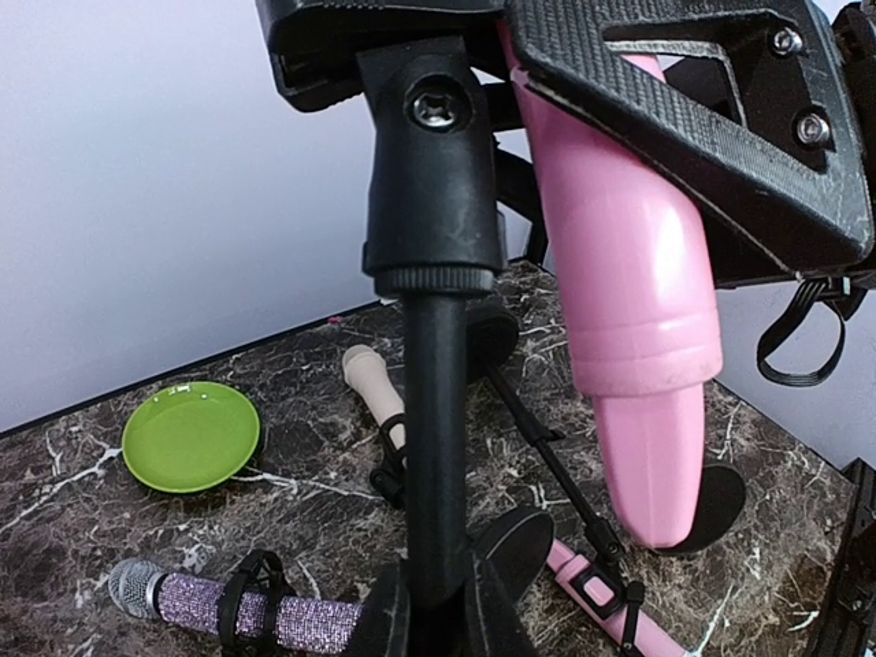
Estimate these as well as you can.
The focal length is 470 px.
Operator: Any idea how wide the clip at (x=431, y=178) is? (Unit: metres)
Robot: 0.021 metres
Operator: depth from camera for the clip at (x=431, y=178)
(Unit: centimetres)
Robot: 7.4 centimetres
